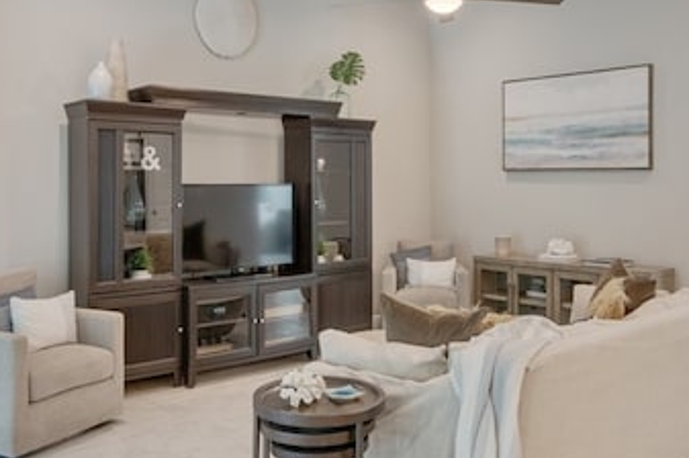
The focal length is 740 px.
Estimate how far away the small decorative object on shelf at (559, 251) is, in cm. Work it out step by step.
Edges: (541, 253), (577, 258)
Actual size: about 30.4 cm
Apparent size = sqrt((577 - 541)^2 + (258 - 253)^2) = 36 px
Distance = focal length * actual size / apparent size = 740 * 30.4 / 36 = 624.9 cm
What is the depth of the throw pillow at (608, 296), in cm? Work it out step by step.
Edges: (613, 278), (613, 320)
Actual size: about 21.1 cm
Apparent size = 320 - 278 = 42 px
Distance = focal length * actual size / apparent size = 740 * 21.1 / 42 = 371.8 cm
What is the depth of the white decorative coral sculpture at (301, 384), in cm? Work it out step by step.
Edges: (276, 388), (326, 388)
Actual size: about 17.0 cm
Apparent size = 326 - 276 = 50 px
Distance = focal length * actual size / apparent size = 740 * 17.0 / 50 = 251.6 cm
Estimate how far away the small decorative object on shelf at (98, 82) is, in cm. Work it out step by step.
Edges: (102, 60), (102, 99)
Actual size: about 25.1 cm
Apparent size = 99 - 60 = 39 px
Distance = focal length * actual size / apparent size = 740 * 25.1 / 39 = 476.3 cm
